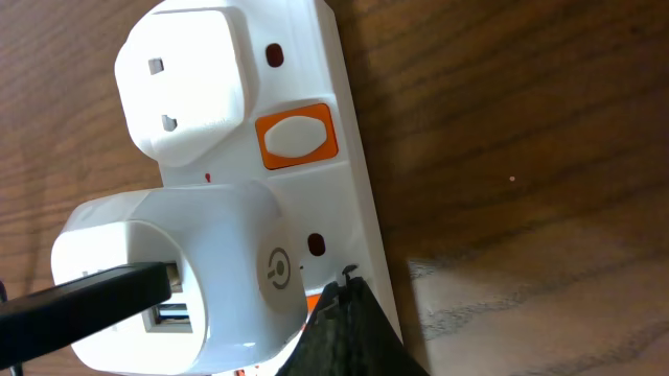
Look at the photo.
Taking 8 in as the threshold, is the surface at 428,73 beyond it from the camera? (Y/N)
N
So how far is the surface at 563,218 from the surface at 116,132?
About 7.0 in
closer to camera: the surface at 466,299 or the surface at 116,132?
The surface at 466,299
